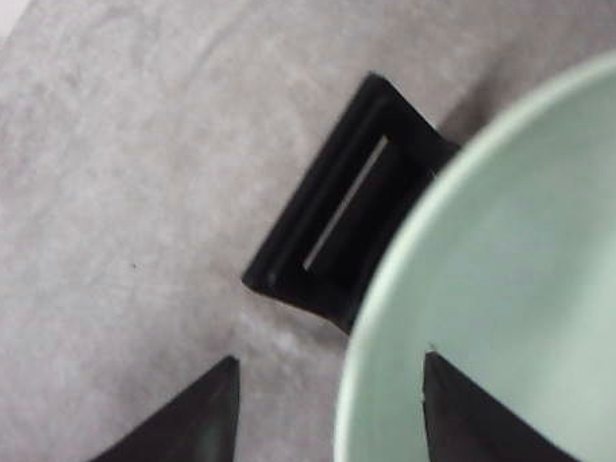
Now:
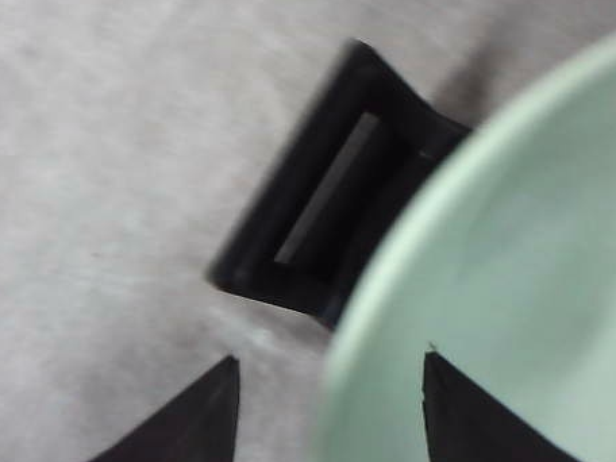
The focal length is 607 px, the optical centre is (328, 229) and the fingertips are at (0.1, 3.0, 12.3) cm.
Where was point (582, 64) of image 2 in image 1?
[550, 89]
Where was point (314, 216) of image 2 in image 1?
[337, 230]
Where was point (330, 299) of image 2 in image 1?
[349, 306]
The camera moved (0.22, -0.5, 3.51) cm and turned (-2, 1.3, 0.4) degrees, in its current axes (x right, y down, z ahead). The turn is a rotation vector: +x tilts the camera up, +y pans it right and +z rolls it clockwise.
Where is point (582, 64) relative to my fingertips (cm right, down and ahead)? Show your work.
In image 1: (550, 89)
Lens distortion: small
Corrected for the turn = (550, 89) rotated by (2, -1.3, -0.4) degrees = (535, 66)
Parallax in x = 535 - 582 = -47 px
Pixels from centre = 535 - 328 = 207 px
Depth = (focal length × move right - pixels from centre × move ahead) / parallax = (607 × 0.22 - 207 × 3.51) / (-47) = (133.54 - 726.57) / (-47) = -593.03 / (-47) = 12.6 cm
Right of the camera = (x - centre x) × depth / focal length = (582 - 328) × 12.6 / 607 = 5.3 cm
Down from the camera = (y - centre y) × depth / focal length = (64 - 229) × 12.6 / 607 = -3.4 cm
Offset = (right, down, depth) - fingertips = (5.3, -3.4, 12.6) - (0.1, 3.0, 12.3) = (5.2, -6.4, 0.3) cm
Would the fingertips close on that exact spot? no
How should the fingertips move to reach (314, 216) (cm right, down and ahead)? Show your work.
In image 1: (337, 230)
Lens distortion: small
Corrected for the turn = (337, 230) rotated by (2, -1.3, -0.4) degrees = (323, 209)
Parallax in x = 323 - 314 = 9 px, too small to triangulate
Depth ≈ 26.1 cm
Right of the camera = (x - centre x) × depth / focal length = (314 - 328) × 26.1 / 607 = -0.6 cm
Down from the camera = (y - centre y) × depth / focal length = (216 - 229) × 26.1 / 607 = -0.6 cm
Offset = (right, down, depth) - fingertips = (-0.6, -0.6, 26.1) - (0.1, 3.0, 12.3) = (-0.7, -3.6, 13.8) cm
Would the fingertips close on that exact spot? no
